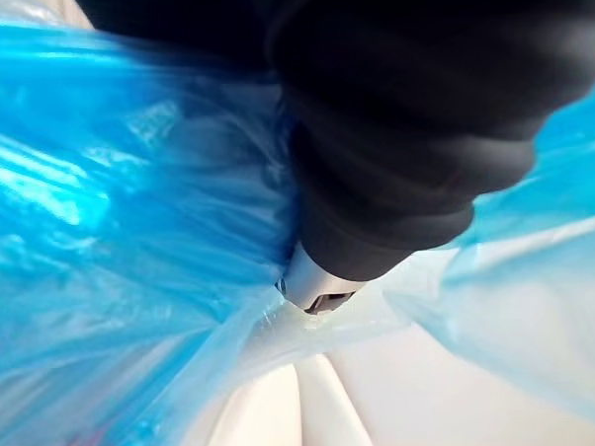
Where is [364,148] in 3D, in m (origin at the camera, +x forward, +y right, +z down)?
(0.073, 0.016, -0.018)

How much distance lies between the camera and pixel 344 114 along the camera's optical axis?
0.223 feet

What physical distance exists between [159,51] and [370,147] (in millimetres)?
80

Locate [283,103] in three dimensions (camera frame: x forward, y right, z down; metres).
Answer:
(0.088, -0.004, -0.035)

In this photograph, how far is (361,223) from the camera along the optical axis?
4.09 inches

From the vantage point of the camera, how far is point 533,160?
0.072 metres

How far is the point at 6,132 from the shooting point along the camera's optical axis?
11.3 cm

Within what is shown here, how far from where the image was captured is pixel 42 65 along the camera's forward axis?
0.469 feet

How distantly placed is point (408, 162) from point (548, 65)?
0.096ft

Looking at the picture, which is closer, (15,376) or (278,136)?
(278,136)

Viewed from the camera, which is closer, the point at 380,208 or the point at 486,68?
the point at 486,68

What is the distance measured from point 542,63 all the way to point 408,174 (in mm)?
33

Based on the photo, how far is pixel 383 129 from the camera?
66 millimetres

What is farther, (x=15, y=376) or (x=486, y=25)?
(x=15, y=376)

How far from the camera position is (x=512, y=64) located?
0.049 m

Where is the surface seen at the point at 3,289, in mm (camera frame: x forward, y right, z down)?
(170, -164, 37)

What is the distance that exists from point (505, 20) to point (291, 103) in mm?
46

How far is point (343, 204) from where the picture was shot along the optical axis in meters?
0.101

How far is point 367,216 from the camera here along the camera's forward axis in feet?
0.331

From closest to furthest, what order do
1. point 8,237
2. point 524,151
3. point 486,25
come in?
point 486,25
point 524,151
point 8,237

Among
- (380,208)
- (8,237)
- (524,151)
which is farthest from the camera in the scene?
(8,237)

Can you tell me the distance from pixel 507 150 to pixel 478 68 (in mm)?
25

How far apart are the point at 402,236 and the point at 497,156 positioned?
40 mm
